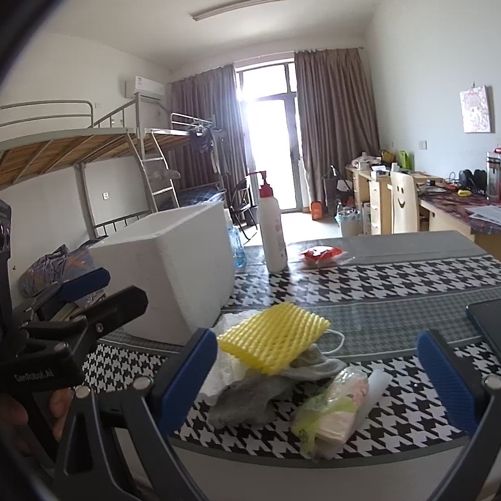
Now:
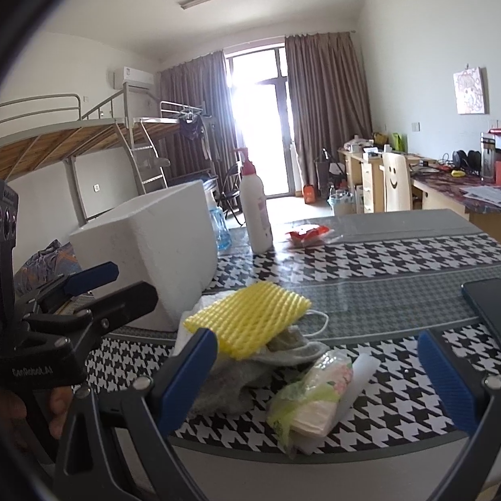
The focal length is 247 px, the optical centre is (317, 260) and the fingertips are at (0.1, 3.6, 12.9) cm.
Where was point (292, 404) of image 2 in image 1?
[316, 415]
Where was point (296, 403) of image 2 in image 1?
[319, 414]
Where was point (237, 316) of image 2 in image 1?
[266, 335]
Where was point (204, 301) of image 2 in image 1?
[229, 320]
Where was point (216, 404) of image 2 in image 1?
[245, 415]
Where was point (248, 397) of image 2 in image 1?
[272, 409]
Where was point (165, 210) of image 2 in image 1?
[188, 231]
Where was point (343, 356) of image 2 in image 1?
[359, 372]
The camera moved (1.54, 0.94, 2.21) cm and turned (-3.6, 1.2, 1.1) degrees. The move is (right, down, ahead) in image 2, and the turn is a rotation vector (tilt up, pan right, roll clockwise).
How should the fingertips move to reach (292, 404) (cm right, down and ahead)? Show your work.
Same point in image 1: (316, 415)
Lens distortion: too large to triangulate
Depth ≈ 14.9 cm
Right of the camera ≈ -1.7 cm
Down from the camera ≈ 10.0 cm
From the fingertips = (right, down, depth) − fingertips = (-1.7, 10.0, 14.9) − (0.1, 3.6, 12.9) = (-1.8, 6.4, 2.0) cm
Between the fingers? no
